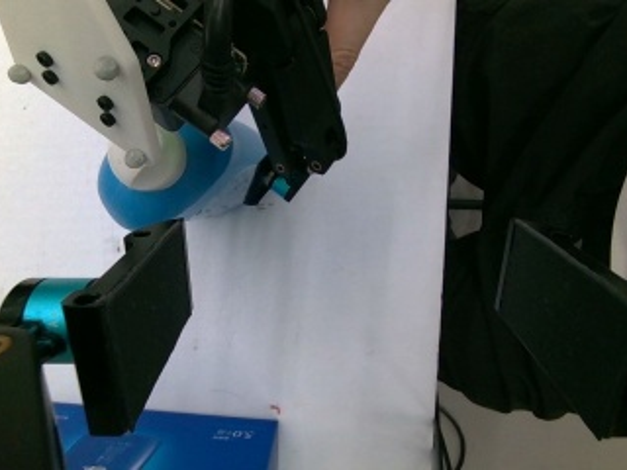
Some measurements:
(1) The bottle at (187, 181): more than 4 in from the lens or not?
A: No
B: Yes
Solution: B
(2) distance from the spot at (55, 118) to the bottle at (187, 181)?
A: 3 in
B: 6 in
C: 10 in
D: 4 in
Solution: C
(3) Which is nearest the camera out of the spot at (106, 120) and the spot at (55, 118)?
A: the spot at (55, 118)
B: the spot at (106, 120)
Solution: B
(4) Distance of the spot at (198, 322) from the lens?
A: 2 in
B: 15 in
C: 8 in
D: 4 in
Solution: B
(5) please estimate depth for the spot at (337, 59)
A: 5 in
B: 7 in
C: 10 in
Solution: B
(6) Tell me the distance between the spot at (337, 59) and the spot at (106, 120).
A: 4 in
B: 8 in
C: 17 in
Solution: A
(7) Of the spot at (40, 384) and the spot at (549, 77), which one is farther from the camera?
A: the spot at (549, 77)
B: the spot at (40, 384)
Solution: A
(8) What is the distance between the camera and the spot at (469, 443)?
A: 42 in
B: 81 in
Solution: A
